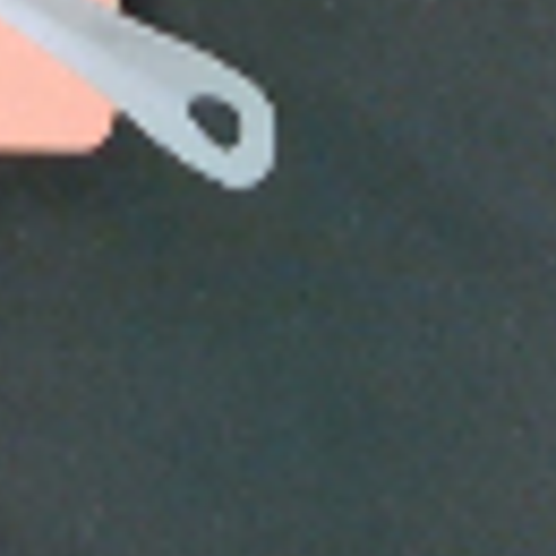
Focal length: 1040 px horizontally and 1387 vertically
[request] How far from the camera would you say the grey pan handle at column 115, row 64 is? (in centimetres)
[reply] Approx. 23.1 cm
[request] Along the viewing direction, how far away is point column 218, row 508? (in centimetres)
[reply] Approx. 35.0 cm
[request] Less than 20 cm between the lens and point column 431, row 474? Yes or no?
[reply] No
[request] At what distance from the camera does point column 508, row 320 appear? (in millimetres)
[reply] Approx. 335 mm
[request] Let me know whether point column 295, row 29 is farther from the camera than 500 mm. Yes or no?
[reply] No
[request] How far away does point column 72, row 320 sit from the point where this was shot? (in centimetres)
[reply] Approx. 33.2 cm
